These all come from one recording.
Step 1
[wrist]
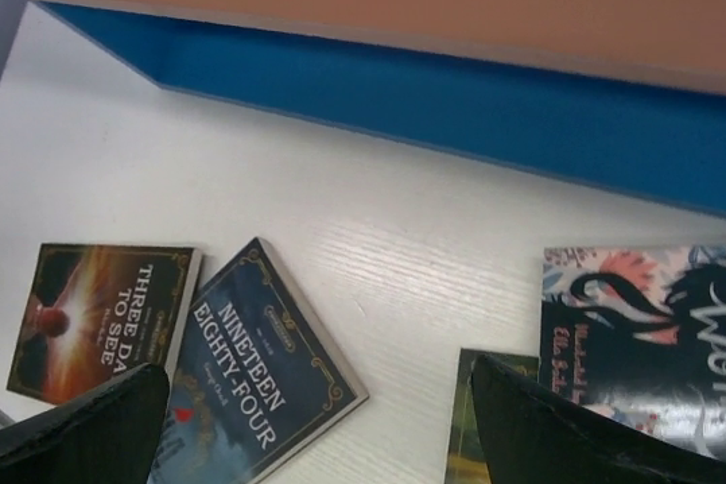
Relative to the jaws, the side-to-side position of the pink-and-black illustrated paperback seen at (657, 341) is 6.5 inches right.
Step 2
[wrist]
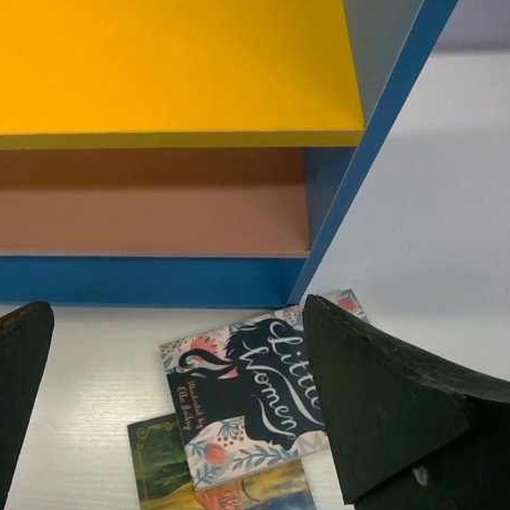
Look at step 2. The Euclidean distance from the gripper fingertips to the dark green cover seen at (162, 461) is 11.3 inches.
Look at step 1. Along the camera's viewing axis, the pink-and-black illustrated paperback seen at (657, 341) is 10.3 inches out.
